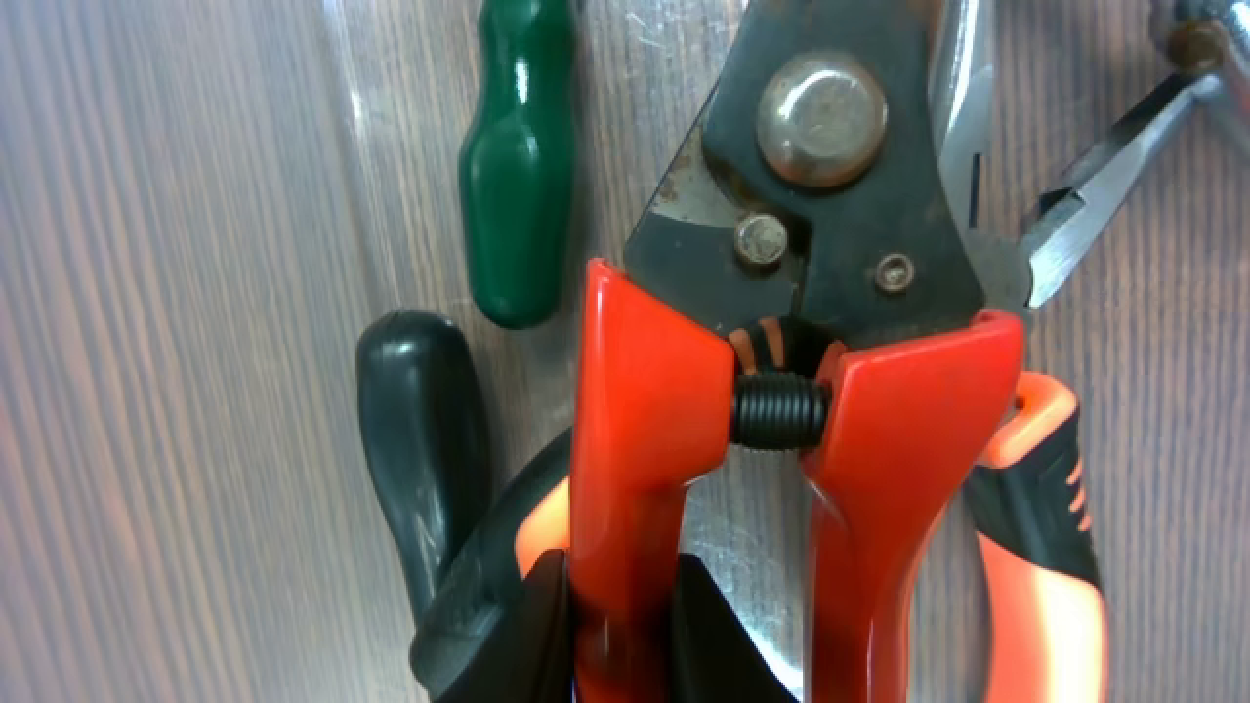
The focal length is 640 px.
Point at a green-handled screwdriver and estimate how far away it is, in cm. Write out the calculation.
Pixel: (518, 153)
Edges: (459, 164), (575, 164)
Span in the image = 575 - 459 = 116 px
Physical span ≈ 1.9 cm
Depth = focal length × physical span / span in the image = 640 × 1.9 / 116 = 10.5 cm
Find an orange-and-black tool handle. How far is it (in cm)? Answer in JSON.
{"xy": [1026, 491], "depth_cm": 9.5}
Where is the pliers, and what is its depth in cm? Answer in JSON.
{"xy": [805, 325], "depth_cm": 7.5}
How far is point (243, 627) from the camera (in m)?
0.15
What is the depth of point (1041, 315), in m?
0.11
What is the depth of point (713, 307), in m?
0.07
